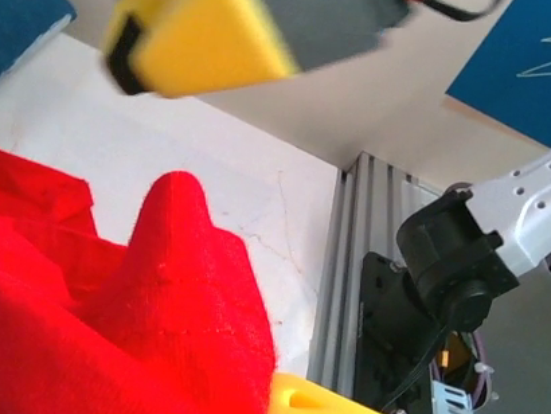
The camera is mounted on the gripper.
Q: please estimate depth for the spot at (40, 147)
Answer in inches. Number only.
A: 18.8
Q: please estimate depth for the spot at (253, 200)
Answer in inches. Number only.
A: 21.9
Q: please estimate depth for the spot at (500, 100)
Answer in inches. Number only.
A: 26.1
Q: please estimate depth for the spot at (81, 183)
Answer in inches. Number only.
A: 17.7
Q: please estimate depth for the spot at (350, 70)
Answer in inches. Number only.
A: 26.6
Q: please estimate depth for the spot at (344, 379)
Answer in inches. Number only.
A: 17.1
